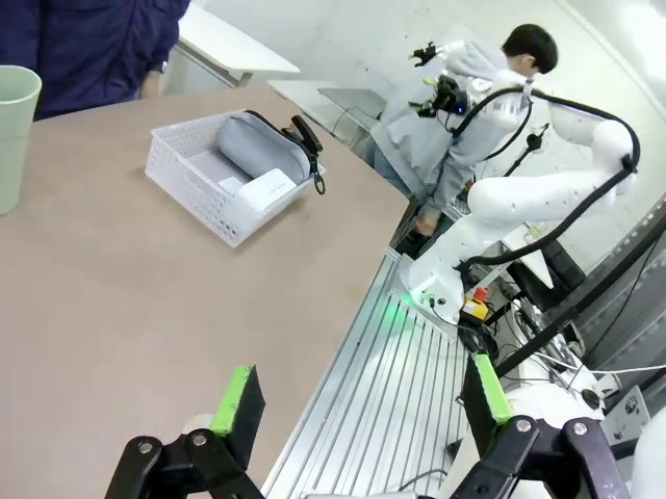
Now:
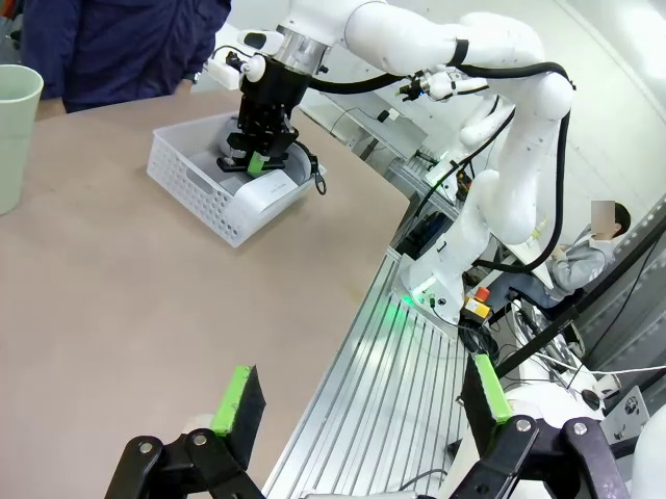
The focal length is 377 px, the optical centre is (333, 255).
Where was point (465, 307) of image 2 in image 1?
[464, 307]
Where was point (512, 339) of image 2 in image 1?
[512, 339]
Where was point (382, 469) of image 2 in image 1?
[382, 468]
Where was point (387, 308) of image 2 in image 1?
[387, 307]
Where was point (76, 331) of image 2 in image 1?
[76, 331]
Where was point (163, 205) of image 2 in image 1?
[163, 205]
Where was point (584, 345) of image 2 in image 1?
[584, 345]
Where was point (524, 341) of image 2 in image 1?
[524, 341]
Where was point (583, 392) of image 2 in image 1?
[583, 392]
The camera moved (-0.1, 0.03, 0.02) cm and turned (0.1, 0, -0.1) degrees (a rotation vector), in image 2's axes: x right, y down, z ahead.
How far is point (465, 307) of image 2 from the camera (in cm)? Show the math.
In image 1: (464, 307)
Lens distortion: too large to triangulate
Depth ~ 103.1 cm
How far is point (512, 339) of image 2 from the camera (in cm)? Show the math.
In image 1: (512, 339)
Lens distortion: too large to triangulate
Depth ~ 103.5 cm
